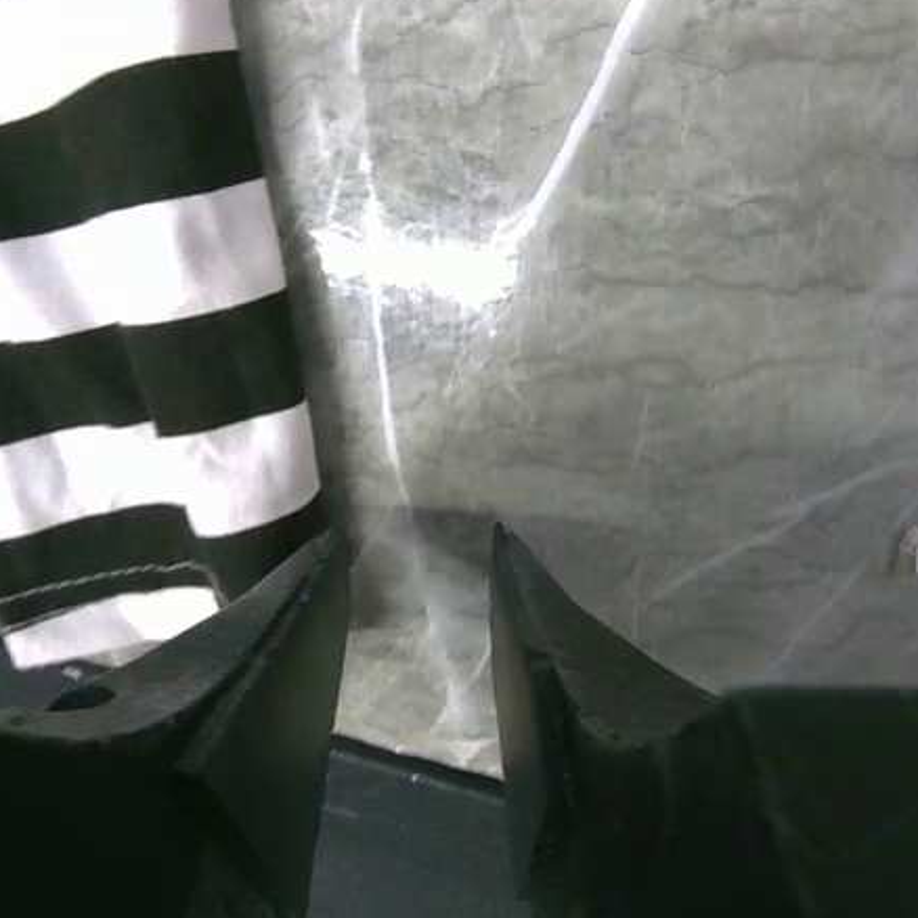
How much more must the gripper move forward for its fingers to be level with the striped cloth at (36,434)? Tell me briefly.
1.0 inches in the pointing direction.
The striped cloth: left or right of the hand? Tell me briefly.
left
